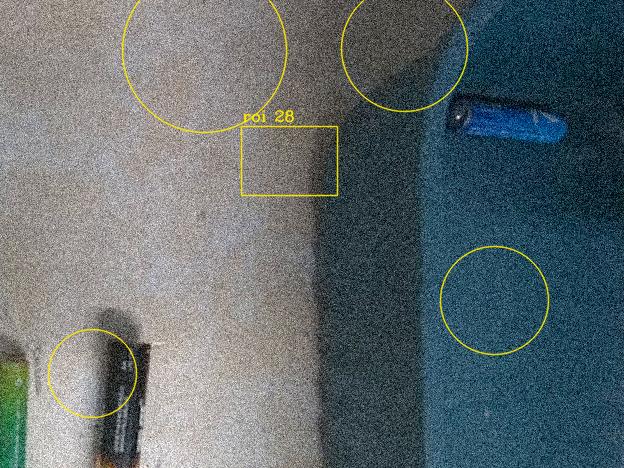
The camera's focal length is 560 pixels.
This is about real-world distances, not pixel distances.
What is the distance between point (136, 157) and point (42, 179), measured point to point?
about 3.1cm
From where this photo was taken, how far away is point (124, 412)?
about 15.4cm
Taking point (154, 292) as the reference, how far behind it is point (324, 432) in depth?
about 2.7cm
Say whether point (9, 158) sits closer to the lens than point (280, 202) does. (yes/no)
yes
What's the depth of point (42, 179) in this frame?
about 16.0cm
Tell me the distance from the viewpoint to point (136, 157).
about 17.6cm
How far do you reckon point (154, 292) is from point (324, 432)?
about 7.8cm
